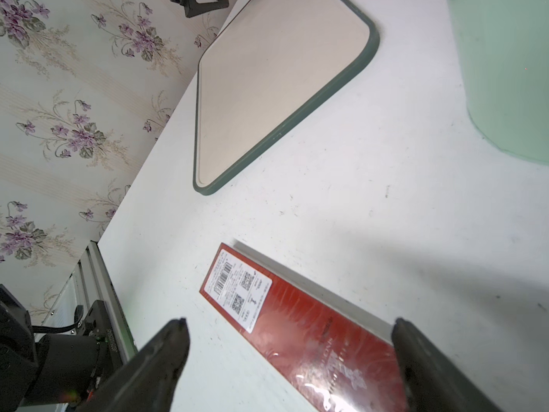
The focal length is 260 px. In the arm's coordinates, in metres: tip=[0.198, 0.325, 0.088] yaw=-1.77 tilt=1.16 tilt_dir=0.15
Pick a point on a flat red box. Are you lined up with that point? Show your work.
Flat red box: pixel (303, 337)
Going straight down, the gripper lands at: (359, 347)
Error right in the image: about -0.035 m
Error up in the image: about 0.005 m
Image right, in the arm's axes = (cos(yaw), sin(yaw)) = (cos(-1.77), sin(-1.77)) = (-0.198, -0.980)
Image up, in the arm's axes = (-sin(yaw), cos(yaw)) = (0.980, -0.198)
Move = error right * image right + error up * image up = -0.035 * (-0.198, -0.980) + 0.005 * (0.980, -0.198) = (0.012, 0.033) m
New position = tip + move = (0.198, 0.325) + (0.012, 0.033) = (0.210, 0.358) m
Length of the move = sqrt(0.012^2 + 0.033^2) = 0.035 m
Lined up (within 0.02 m)? 0.035 >= 0.02, so no
